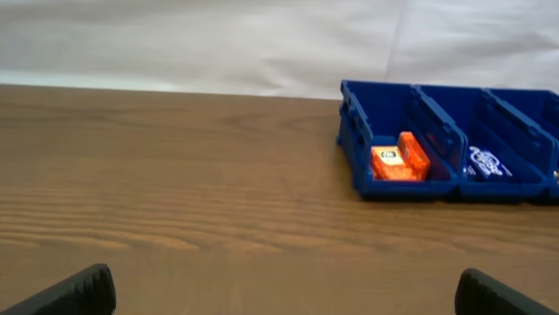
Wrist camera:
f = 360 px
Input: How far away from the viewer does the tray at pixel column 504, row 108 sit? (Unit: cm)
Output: Around 42 cm.
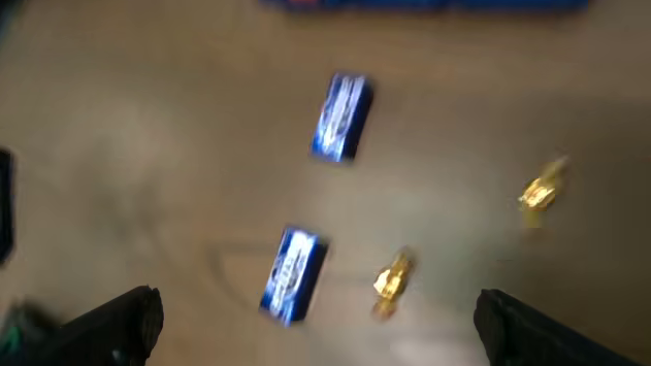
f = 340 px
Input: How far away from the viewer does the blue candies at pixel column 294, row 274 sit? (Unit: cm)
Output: Around 28 cm.
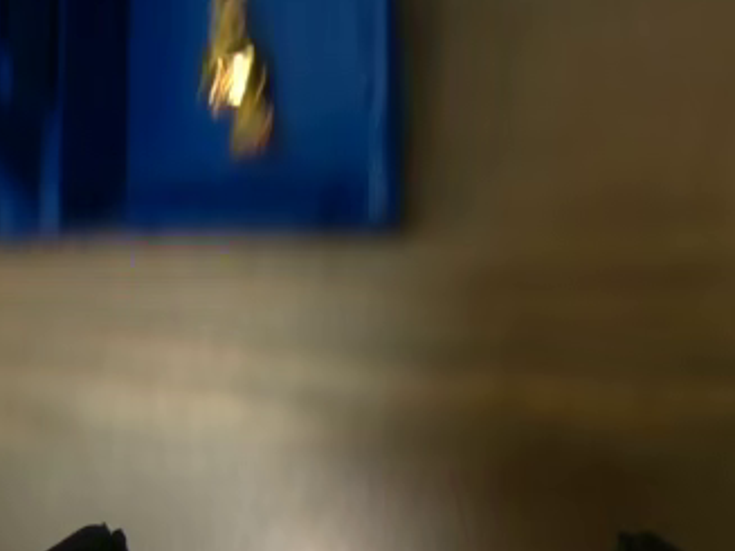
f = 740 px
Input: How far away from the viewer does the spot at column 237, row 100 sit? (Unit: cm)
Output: Around 23 cm.
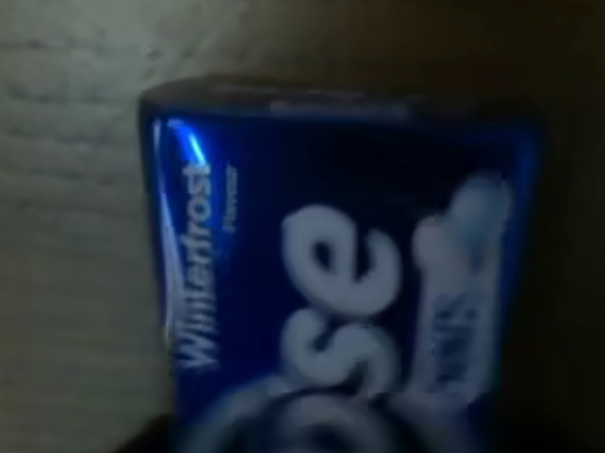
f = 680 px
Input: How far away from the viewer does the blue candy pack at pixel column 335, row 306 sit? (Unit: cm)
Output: Around 6 cm.
